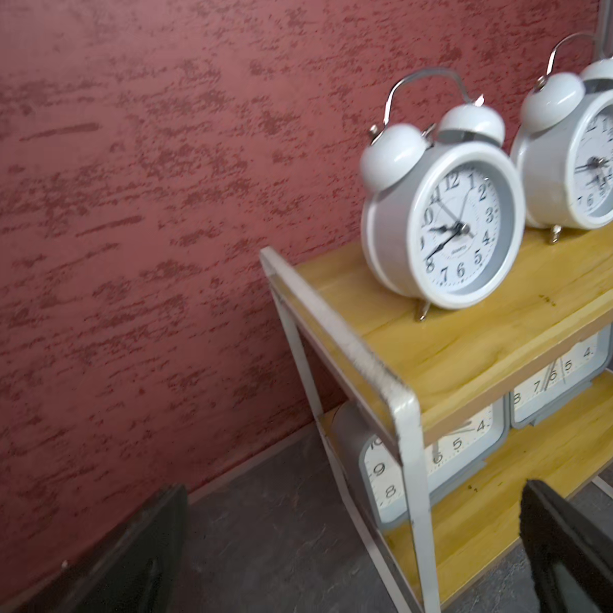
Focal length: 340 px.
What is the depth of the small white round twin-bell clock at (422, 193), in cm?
17.9
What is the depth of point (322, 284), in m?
0.272
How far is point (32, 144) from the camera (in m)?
0.315
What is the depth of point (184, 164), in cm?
37.8
